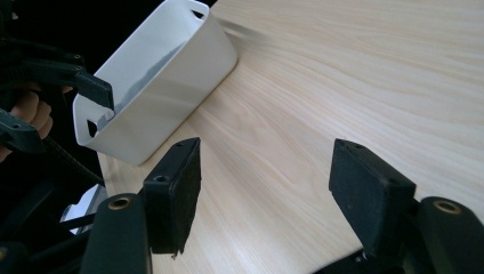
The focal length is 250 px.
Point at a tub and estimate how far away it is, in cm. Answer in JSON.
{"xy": [166, 86], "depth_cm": 34.8}
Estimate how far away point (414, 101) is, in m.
0.236
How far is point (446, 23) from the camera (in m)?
0.258
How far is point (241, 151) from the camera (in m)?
0.319
